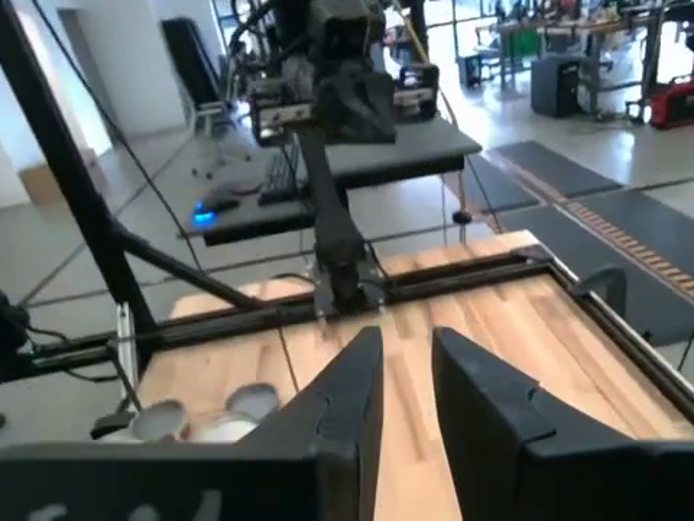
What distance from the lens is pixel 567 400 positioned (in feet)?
1.903

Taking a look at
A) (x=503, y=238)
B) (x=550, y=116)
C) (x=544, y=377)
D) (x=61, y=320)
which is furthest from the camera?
(x=550, y=116)

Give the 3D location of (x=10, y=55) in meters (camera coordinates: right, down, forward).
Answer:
(-0.417, -0.254, 0.601)

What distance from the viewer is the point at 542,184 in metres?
3.333

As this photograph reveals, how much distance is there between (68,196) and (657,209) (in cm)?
305.4

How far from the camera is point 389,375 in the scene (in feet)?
2.230

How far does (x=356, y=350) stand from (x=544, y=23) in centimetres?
582.3

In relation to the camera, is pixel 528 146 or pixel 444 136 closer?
pixel 444 136

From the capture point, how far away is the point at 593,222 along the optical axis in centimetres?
272.2

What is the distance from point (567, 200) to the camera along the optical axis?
3.045 m

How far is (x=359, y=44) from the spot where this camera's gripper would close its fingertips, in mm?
373

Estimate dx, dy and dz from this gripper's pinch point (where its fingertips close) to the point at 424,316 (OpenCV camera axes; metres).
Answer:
(0.116, 0.075, 0.686)

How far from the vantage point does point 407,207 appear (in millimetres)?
3329

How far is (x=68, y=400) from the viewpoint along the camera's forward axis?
215.6 cm

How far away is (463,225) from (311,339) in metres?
0.974

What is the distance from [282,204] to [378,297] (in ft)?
1.646

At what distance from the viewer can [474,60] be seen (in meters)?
5.453

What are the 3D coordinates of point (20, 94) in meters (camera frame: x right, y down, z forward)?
(-0.419, -0.213, 0.621)

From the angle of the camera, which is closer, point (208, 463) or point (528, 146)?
point (208, 463)

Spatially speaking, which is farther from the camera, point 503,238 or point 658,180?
point 658,180

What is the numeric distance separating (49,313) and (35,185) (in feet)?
9.031

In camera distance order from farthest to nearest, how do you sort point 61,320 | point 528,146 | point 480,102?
1. point 480,102
2. point 528,146
3. point 61,320

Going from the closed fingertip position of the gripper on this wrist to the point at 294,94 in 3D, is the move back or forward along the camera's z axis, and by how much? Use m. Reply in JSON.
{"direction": "forward", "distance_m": 0.334}

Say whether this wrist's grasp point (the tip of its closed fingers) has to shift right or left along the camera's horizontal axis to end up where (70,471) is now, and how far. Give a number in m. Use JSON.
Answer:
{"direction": "left", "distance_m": 0.036}

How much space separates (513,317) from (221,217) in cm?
77.6

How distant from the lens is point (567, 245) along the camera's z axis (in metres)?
2.541

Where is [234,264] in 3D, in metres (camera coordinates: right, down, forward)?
(-0.683, 0.023, 2.914)
